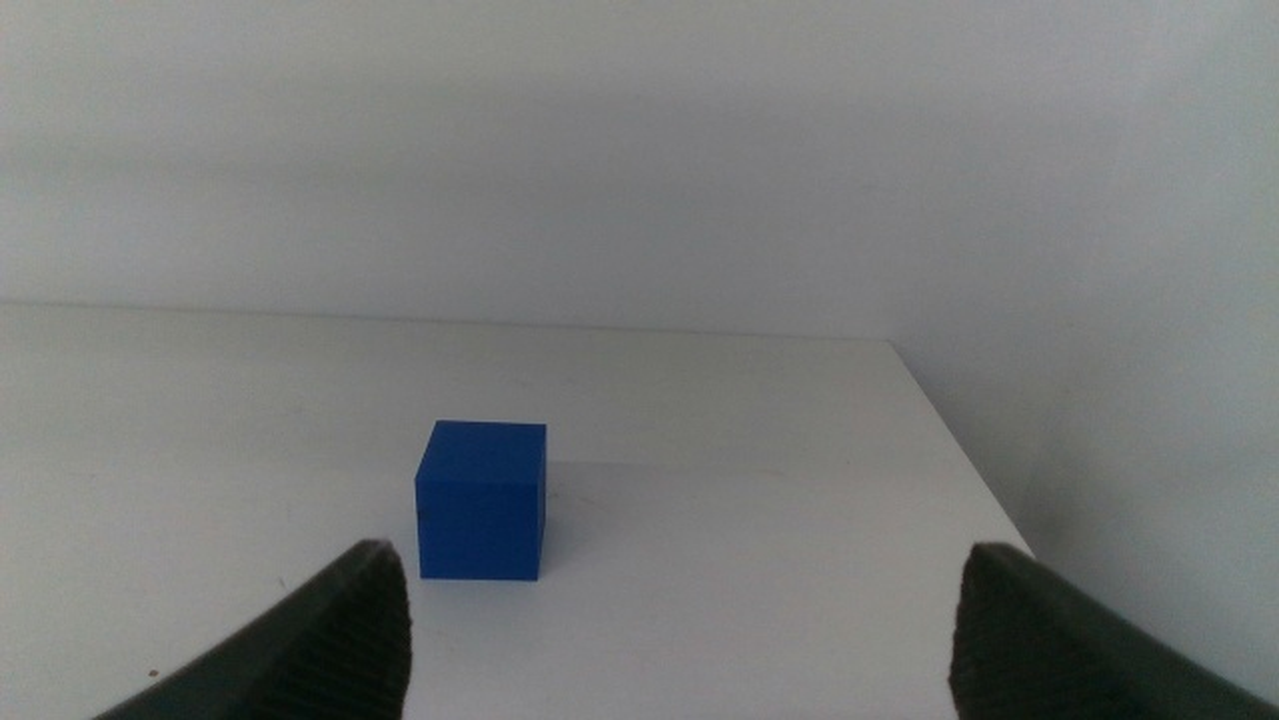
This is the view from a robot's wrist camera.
How wide is the blue cube where the fingers would close on it? I need it in m. Use a full sentence.
Answer:
From the image, the width of the blue cube is estimated at 0.052 m.
